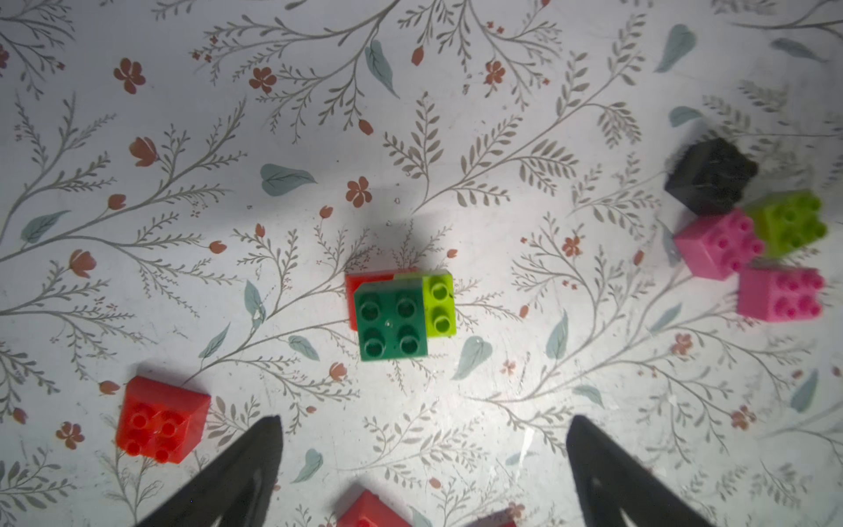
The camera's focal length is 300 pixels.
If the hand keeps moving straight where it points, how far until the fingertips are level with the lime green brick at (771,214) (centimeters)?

12.0 cm

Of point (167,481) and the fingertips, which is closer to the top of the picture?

the fingertips

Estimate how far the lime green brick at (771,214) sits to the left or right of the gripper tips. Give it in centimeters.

right 22.6 cm

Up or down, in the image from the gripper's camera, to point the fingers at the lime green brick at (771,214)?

up

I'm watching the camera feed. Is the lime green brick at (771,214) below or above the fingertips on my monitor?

above

